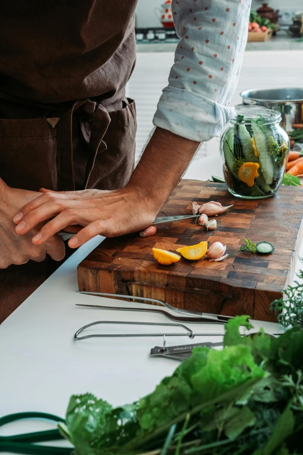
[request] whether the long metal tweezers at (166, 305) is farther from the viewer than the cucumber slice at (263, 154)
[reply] no
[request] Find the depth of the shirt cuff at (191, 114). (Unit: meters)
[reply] 1.33
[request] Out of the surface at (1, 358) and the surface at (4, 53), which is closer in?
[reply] surface at (1, 358)
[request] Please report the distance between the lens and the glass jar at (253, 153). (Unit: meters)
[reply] 1.44
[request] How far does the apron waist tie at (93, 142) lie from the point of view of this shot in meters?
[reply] 1.45
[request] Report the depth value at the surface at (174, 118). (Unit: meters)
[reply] 1.34
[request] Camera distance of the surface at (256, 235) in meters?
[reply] 1.31
